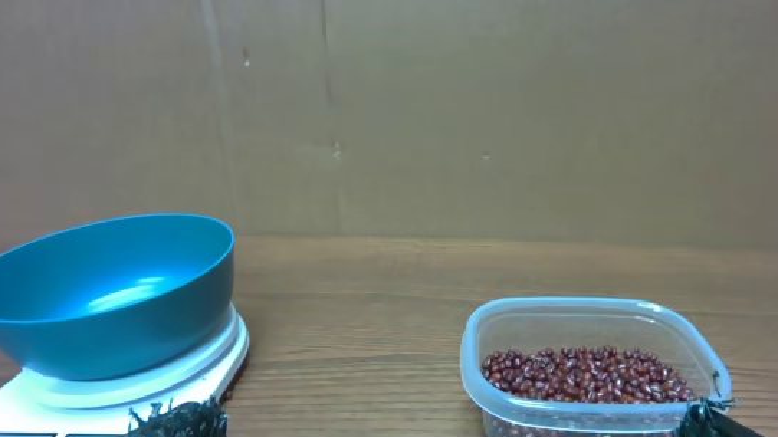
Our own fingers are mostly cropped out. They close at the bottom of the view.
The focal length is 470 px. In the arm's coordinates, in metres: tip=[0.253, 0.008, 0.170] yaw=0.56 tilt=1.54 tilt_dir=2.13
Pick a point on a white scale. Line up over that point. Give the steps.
White scale: pixel (62, 417)
Going straight down, the gripper lands: below the picture
Gap right in the picture ≈ -0.258 m
Gap up in the picture ≈ 0.156 m
Picture right, in the arm's axes = (cos(yaw), sin(yaw)) = (cos(0.56), sin(0.56)) = (0.847, 0.531)
Picture up, in the arm's axes = (-sin(yaw), cos(yaw)) = (-0.531, 0.847)
Move = gap right × picture right + gap up × picture up = -0.258 × (0.847, 0.531) + 0.156 × (-0.531, 0.847) = (-0.301, -0.005) m
New position = tip + move = (0.253, 0.008) + (-0.301, -0.005) = (-0.048, 0.003) m
Length of the move = √((-0.301)² + (-0.005)²) = 0.301 m
Already lined up (within 0.02 m)? 0.301 ≥ 0.02, so no
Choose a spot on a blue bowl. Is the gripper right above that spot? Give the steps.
Blue bowl: pixel (117, 288)
Going straight down, the gripper lands: below the picture
Gap right in the picture ≈ -0.293 m
Gap up in the picture ≈ 0.278 m
Picture right, in the arm's axes = (cos(yaw), sin(yaw)) = (cos(0.56), sin(0.56)) = (0.847, 0.531)
Picture up, in the arm's axes = (-sin(yaw), cos(yaw)) = (-0.531, 0.847)
Move = gap right × picture right + gap up × picture up = -0.293 × (0.847, 0.531) + 0.278 × (-0.531, 0.847) = (-0.396, 0.080) m
New position = tip + move = (0.253, 0.008) + (-0.396, 0.080) = (-0.143, 0.088) m
Length of the move = √((-0.396)² + 0.080²) = 0.404 m
Lined up (within 0.02 m)? 0.404 ≥ 0.02, so no
